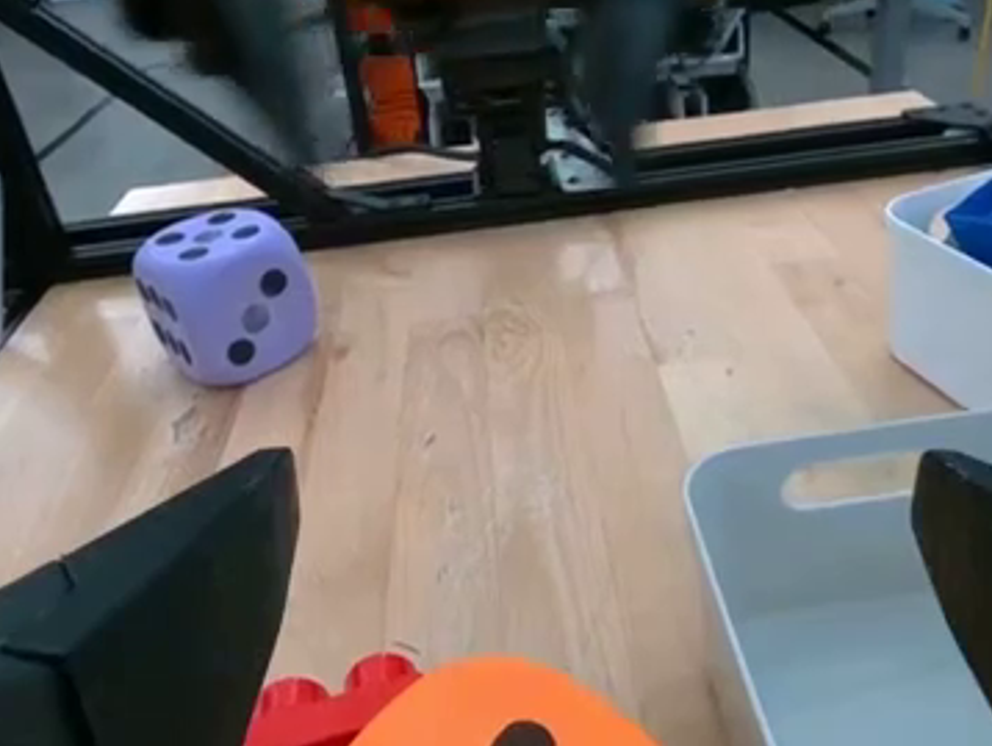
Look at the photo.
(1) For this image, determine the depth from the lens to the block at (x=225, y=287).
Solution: 49.3 centimeters
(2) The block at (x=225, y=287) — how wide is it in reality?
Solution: 9.5 centimeters
